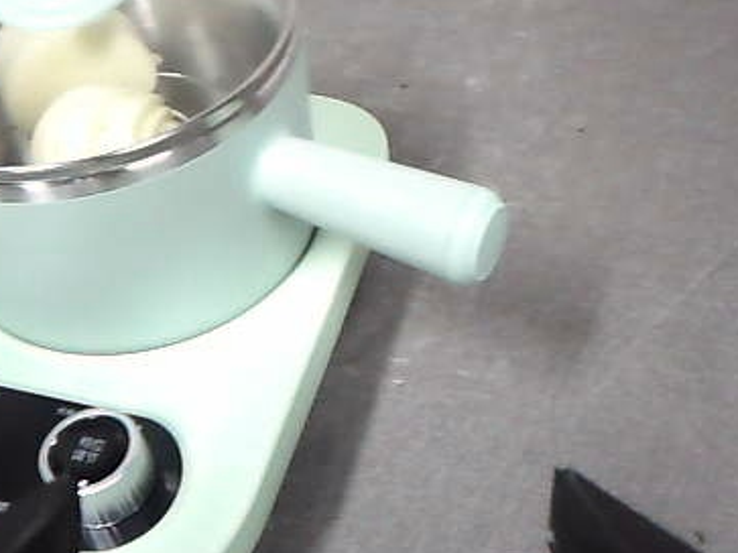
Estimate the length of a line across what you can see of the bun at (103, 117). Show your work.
Physical size: about 4.9 cm
Edges: (31, 135), (161, 103)
Apparent size = sqrt((161 - 31)^2 + (135 - 103)^2) = 134 px
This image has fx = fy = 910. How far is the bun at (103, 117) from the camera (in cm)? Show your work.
Distance from the camera = focal length * physical size / apparent size = 910 * 4.9 / 134 = 33.3 cm
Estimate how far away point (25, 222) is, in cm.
29.1
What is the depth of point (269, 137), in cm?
30.8
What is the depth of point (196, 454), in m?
0.308
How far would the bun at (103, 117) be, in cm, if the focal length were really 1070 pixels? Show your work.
Distance from the camera = focal length * physical size / apparent size = 1070 * 4.9 / 134 = 39.1 cm
